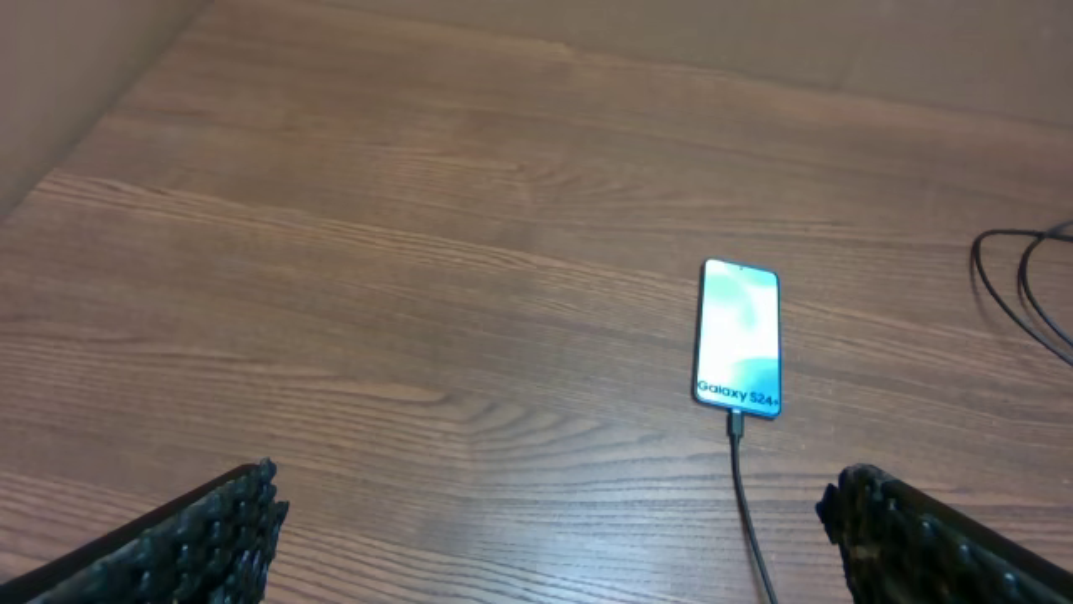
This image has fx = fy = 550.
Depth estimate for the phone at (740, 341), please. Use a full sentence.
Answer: From the lens, the phone at (740, 341) is about 0.497 meters away.
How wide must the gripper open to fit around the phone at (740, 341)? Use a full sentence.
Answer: To fit around the phone at (740, 341), the fingers should spread 0.078 meters.
